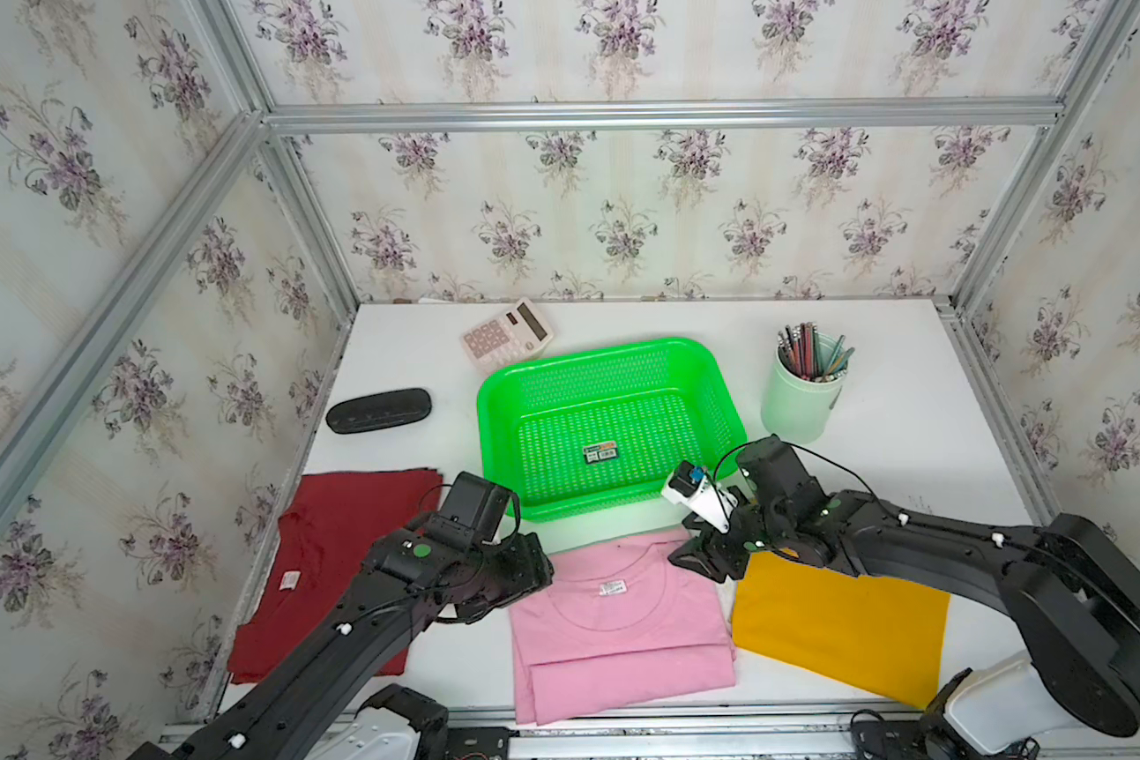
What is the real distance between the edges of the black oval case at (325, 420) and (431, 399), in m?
0.17
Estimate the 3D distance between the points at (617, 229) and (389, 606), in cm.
79.2
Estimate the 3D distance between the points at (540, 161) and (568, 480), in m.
0.52
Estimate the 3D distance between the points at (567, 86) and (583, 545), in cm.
67.6
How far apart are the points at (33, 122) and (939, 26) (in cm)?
106.9
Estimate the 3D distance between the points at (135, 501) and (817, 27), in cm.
106.9
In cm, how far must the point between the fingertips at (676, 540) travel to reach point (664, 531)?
7.0
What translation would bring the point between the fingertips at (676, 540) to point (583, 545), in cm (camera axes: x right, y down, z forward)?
-12.9, 2.3, 5.9
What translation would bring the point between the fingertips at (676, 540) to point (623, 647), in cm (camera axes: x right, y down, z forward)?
-7.0, 12.5, -3.8
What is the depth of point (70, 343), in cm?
64.9
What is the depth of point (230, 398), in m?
0.93
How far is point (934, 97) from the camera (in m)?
0.98
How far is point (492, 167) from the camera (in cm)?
107.4
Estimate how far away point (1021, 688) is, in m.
0.54
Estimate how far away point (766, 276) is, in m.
1.24
